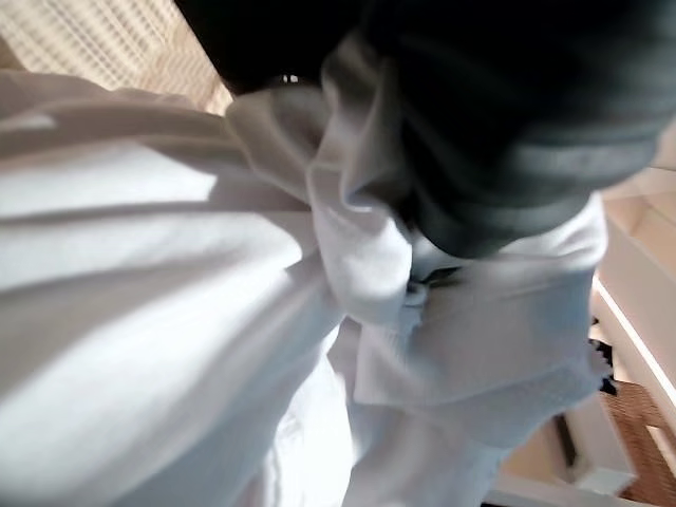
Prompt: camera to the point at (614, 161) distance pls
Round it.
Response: 7 cm

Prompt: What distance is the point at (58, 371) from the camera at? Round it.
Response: 8 cm

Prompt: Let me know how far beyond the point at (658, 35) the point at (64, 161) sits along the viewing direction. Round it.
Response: 4 cm

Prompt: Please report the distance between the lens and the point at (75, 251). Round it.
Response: 9 cm

